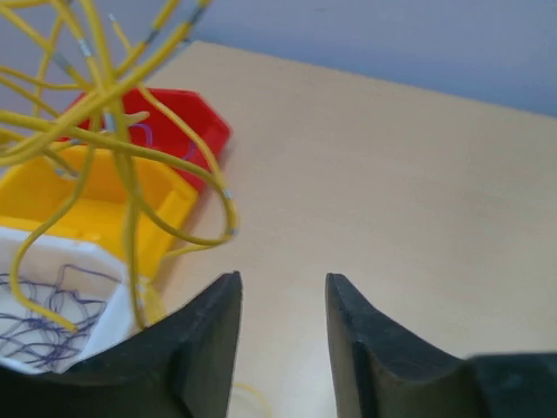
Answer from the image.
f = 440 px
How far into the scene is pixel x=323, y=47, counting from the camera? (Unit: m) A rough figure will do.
0.73 m.
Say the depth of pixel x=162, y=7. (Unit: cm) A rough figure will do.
It's about 74 cm away.
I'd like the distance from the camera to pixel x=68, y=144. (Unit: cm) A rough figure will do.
Somewhere near 48 cm.
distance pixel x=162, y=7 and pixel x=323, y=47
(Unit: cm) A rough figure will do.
Best guess: 27 cm.
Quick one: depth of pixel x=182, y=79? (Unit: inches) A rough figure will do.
Maybe 28 in.
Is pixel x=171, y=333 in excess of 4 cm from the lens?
Yes
